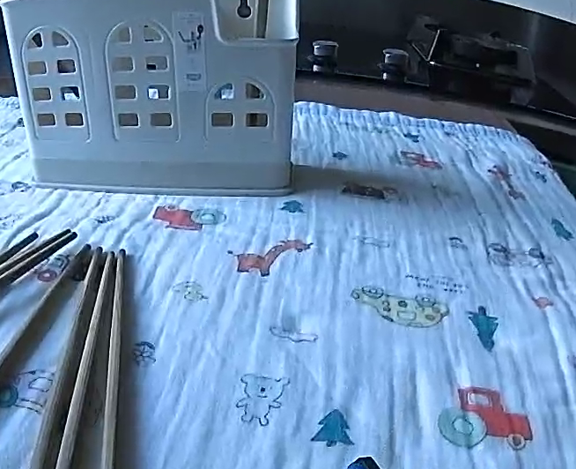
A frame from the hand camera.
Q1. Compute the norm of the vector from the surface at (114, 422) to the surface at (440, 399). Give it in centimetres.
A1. 13.7 centimetres

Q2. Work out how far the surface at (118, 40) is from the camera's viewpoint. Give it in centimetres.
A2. 31.4 centimetres

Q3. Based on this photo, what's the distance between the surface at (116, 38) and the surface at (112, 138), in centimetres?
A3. 7.1 centimetres

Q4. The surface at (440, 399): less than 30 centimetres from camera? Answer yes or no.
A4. yes

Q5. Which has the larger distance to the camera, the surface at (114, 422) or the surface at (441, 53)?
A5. the surface at (441, 53)

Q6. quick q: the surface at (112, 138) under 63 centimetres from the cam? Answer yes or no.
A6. yes

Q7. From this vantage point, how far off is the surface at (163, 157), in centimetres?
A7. 35.6 centimetres

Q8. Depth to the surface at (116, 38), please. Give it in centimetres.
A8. 31.3 centimetres

